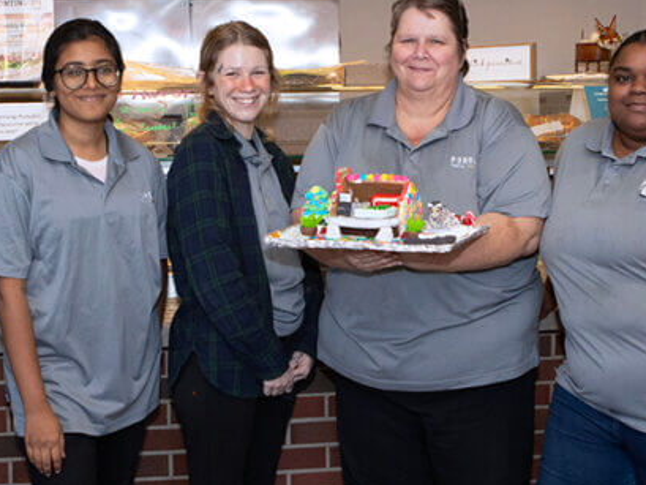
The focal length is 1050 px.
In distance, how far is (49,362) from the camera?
220cm

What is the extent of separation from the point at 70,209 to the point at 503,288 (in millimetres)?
924

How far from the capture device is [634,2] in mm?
7381

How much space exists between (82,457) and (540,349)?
1.34m

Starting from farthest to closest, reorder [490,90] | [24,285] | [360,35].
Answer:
[360,35] → [490,90] → [24,285]

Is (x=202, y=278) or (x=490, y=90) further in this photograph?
(x=490, y=90)

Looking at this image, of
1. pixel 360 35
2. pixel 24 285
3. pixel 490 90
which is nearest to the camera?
pixel 24 285

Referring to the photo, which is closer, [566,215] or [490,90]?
[566,215]

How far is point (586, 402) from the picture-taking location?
7.59 ft

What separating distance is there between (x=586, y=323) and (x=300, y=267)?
639 millimetres

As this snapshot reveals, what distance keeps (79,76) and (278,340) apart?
0.70m

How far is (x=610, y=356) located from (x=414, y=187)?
0.55 m

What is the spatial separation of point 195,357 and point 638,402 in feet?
3.14

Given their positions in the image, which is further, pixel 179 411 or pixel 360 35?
pixel 360 35

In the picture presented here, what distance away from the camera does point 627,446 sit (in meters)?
2.27

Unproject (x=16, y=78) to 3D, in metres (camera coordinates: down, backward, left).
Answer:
(-0.47, -3.00, 0.87)

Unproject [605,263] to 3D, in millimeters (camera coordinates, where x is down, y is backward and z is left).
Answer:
(43, -2183, -594)

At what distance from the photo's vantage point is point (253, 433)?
2.40 metres

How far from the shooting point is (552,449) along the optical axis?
240 cm

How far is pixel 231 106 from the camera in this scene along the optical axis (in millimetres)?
2275

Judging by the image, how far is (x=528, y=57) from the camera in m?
3.18

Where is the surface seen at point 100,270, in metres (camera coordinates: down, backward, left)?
(0.06, -2.17, 0.46)

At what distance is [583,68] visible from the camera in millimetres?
5319
